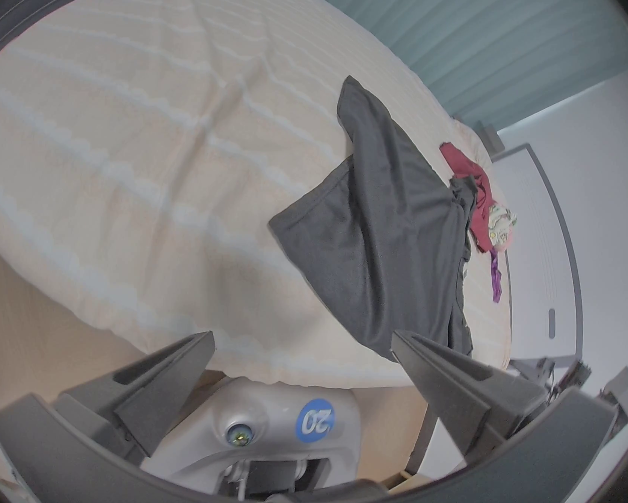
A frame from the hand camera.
Operator: Please compare pixel (424,281) and pixel (473,165) and say which is nearer to the camera. Use a full sentence.
Robot: Of pixel (424,281) and pixel (473,165), the shallower in depth is pixel (424,281).
Operator: Is pixel (443,229) in excess of 6 inches from the lens?
Robot: Yes.
Operator: how far away is pixel (411,273) from the camera in this shot
Use a full sentence.
Robot: The depth of pixel (411,273) is 10.0 inches.
Operator: Estimate how far from the lens pixel (338,250) is. Use a full sentence.
Robot: The depth at pixel (338,250) is 7.4 inches.
Operator: Depth comparison between pixel (302,156) and pixel (416,186): which is farther? Use a full sentence.
Robot: Comparing how far pixel (302,156) and pixel (416,186) are from the camera, the farther is pixel (416,186).
Operator: How much is the distance from pixel (416,186) to pixel (443,229)? Use a full sentence.
Robot: Pixel (416,186) and pixel (443,229) are 4.2 inches apart.
